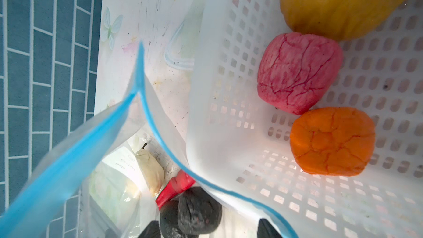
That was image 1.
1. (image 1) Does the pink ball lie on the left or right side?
right
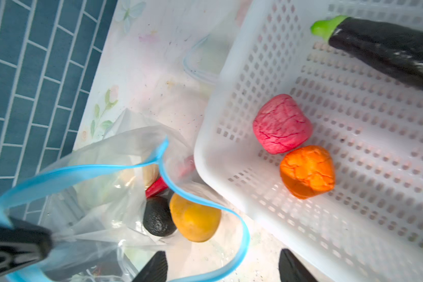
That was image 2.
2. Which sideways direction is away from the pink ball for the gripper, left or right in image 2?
left
